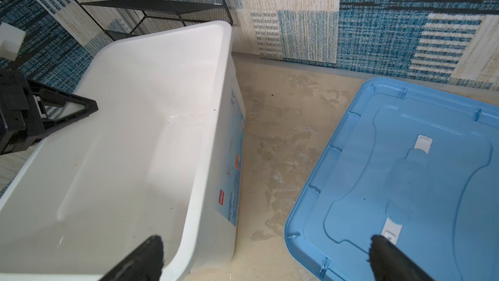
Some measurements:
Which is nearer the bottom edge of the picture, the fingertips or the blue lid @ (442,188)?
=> the fingertips
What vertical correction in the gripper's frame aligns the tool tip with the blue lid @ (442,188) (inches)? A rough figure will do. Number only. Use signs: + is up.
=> -4
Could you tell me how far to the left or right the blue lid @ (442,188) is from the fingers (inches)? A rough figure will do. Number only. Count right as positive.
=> 10
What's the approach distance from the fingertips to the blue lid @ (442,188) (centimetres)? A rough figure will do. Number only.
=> 16
